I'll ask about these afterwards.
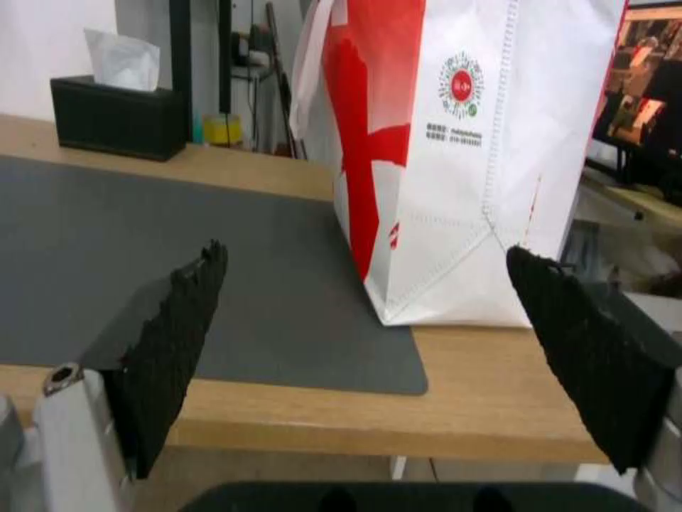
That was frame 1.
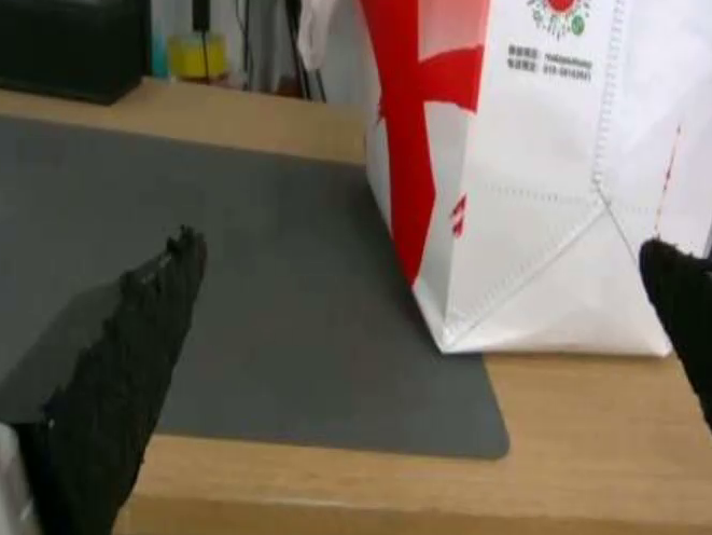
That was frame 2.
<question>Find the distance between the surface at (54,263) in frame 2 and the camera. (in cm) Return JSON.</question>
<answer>{"result_cm": 41.0}</answer>
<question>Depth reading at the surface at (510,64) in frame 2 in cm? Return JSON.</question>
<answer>{"result_cm": 31.6}</answer>
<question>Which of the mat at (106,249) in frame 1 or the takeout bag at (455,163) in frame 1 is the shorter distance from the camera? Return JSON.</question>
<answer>{"result": "takeout bag"}</answer>
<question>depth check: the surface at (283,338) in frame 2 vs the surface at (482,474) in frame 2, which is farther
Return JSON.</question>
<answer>{"result": "surface at (283,338) in frame 2"}</answer>
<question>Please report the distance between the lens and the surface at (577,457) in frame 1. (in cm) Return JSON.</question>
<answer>{"result_cm": 31.6}</answer>
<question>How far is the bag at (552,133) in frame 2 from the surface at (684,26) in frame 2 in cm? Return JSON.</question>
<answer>{"result_cm": 9.8}</answer>
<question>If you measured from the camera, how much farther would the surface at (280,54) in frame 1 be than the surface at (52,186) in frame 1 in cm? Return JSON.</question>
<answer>{"result_cm": 211.0}</answer>
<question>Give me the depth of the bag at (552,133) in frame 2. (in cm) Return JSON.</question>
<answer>{"result_cm": 32.8}</answer>
